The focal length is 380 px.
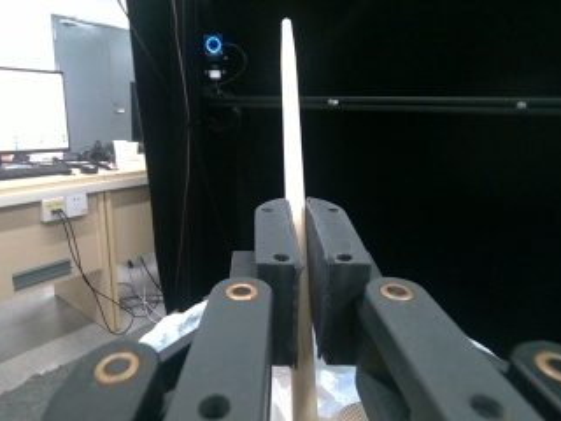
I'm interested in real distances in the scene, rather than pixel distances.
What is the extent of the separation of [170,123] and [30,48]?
3.560m

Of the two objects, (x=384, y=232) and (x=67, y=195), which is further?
(x=67, y=195)

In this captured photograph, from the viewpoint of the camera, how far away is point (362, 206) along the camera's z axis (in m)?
1.252

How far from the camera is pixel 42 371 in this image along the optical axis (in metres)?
1.445

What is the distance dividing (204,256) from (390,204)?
2.791 feet

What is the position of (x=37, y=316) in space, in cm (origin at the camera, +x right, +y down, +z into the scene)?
(-121.7, 53.2, 182.5)

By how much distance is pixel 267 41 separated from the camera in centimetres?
134.1

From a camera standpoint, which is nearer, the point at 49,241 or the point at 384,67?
the point at 384,67

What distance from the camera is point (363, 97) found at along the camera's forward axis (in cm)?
114.6

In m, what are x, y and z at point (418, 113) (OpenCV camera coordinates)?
(0.379, -0.270, 1.075)

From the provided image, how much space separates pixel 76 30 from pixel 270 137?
13.573 ft

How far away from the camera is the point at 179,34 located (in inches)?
53.38

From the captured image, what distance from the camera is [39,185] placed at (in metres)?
1.399

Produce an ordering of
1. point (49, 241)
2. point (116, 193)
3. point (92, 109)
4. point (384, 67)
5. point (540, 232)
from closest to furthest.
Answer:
point (540, 232) < point (384, 67) < point (49, 241) < point (116, 193) < point (92, 109)

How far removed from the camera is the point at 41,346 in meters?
1.602

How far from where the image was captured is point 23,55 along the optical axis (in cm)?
381.1

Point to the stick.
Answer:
(290,132)

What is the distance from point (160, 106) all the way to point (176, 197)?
36.3 centimetres
